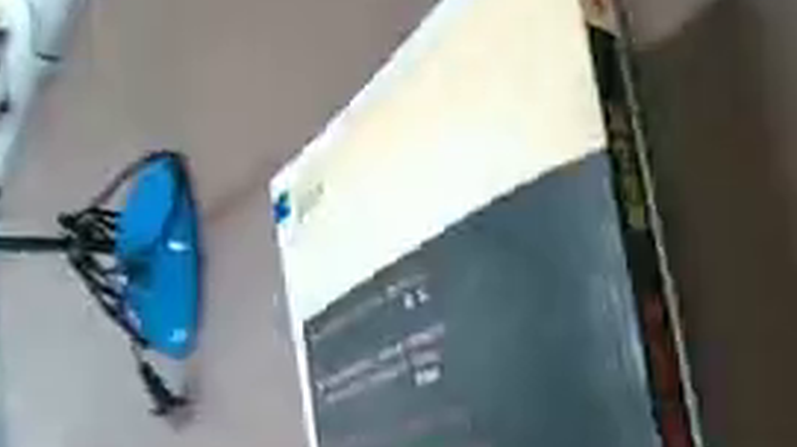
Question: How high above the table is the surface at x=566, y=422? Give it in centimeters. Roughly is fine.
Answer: 5 cm

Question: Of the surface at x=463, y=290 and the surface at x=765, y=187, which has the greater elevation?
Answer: the surface at x=463, y=290

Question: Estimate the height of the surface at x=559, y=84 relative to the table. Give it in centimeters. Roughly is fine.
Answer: 5 cm

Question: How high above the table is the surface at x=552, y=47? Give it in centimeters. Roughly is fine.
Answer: 5 cm

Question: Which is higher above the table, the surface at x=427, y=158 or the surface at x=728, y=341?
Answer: the surface at x=427, y=158

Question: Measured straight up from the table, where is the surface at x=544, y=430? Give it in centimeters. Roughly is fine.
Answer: 6 cm

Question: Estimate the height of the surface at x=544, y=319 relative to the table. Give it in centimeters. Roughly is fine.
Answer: 6 cm

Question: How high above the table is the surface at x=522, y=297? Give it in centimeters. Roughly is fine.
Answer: 6 cm

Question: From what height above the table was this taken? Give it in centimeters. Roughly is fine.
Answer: 19 cm

